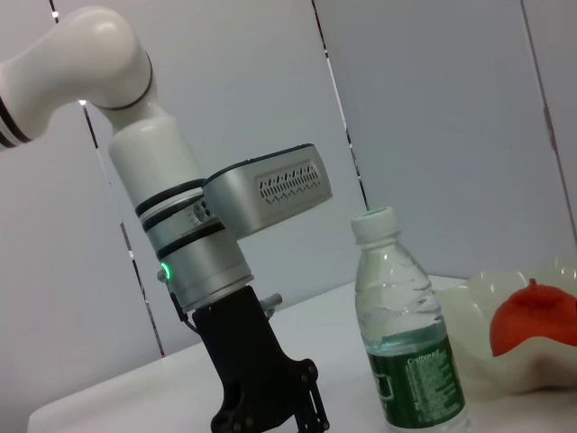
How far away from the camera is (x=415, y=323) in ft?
1.221

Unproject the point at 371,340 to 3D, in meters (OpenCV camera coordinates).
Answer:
(0.055, 0.086, 0.385)

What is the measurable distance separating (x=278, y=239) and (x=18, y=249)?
0.386 metres

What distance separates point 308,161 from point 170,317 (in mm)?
542

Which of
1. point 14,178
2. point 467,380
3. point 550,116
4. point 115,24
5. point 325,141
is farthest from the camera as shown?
point 325,141

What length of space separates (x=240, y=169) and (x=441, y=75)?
448mm

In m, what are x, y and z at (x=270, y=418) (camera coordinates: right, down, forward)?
(-0.017, 0.140, 0.385)

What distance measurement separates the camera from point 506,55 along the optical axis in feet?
2.005

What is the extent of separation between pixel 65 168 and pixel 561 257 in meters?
0.659

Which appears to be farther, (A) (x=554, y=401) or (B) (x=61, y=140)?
(B) (x=61, y=140)

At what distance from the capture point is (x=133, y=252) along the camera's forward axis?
84.2cm

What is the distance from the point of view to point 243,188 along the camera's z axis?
0.351 m

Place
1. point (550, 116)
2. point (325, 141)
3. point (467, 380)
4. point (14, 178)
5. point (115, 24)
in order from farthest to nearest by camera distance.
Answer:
point (325, 141)
point (14, 178)
point (550, 116)
point (467, 380)
point (115, 24)

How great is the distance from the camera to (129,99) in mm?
412

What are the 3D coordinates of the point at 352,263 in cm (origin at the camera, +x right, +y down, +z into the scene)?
(10.3, 8.1, 95.6)

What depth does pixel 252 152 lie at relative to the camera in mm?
892

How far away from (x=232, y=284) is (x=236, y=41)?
0.586m

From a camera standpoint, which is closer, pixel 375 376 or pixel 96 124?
pixel 375 376

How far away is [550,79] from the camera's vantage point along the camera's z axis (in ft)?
1.874

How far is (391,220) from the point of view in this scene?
0.379 metres

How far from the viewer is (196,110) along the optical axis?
2.820 ft

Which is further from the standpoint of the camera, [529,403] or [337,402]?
[337,402]

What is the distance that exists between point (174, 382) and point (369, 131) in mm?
485
